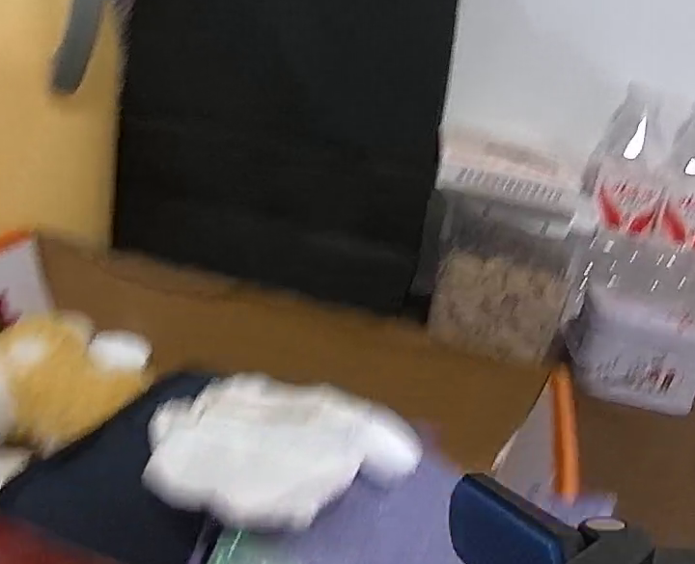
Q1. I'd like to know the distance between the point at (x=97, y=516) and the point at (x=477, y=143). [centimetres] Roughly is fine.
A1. Approximately 42 centimetres.

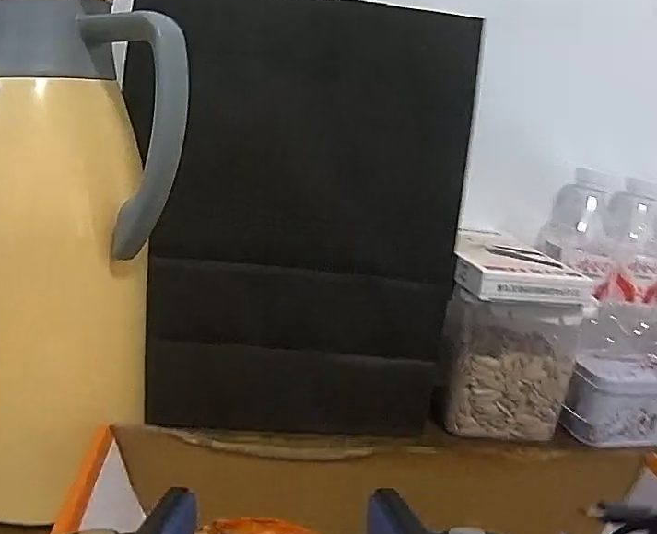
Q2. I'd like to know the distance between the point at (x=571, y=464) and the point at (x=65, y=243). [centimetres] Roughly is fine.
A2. Approximately 31 centimetres.

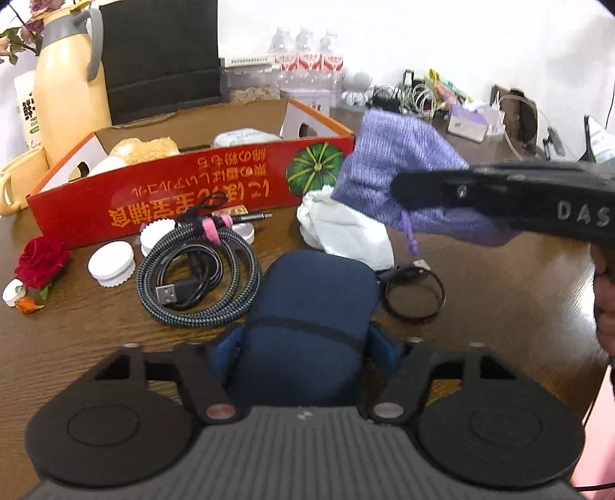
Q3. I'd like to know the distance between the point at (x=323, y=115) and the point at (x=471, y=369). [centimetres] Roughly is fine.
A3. Approximately 32 centimetres.

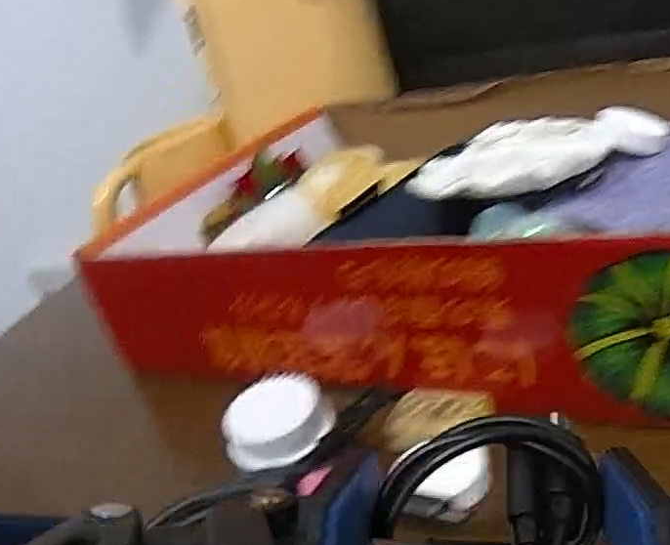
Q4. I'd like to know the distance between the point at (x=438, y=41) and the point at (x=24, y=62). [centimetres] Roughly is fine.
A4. Approximately 80 centimetres.

